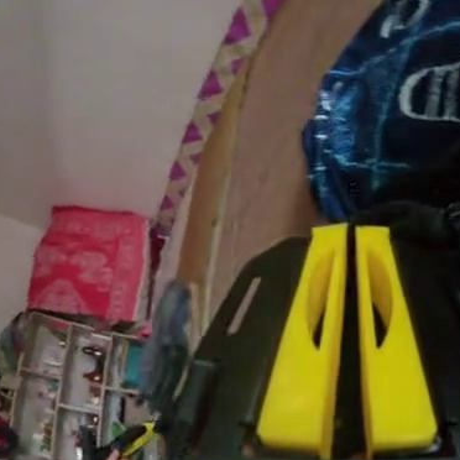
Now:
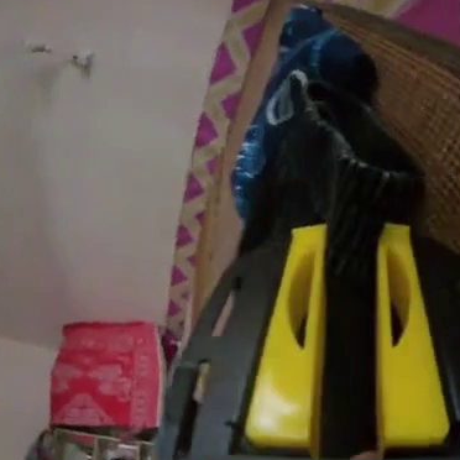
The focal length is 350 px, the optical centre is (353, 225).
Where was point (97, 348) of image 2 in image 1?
[82, 232]
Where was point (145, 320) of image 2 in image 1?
[135, 211]
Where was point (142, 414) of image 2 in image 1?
[120, 307]
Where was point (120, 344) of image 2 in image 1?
[107, 232]
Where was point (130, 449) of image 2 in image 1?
[103, 339]
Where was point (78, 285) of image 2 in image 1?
[73, 166]
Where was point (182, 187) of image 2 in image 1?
[199, 83]
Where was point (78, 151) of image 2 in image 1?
[93, 29]
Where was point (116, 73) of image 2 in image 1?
out of view
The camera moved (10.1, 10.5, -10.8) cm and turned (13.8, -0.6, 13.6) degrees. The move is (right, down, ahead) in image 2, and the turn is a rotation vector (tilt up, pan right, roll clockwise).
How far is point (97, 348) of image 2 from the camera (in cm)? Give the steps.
In image 1: (82, 232)
Lens distortion: too large to triangulate
Depth by eye: about 228.0 cm
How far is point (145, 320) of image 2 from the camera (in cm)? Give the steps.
In image 1: (135, 211)
Lens distortion: too large to triangulate
Depth by eye: about 251.5 cm
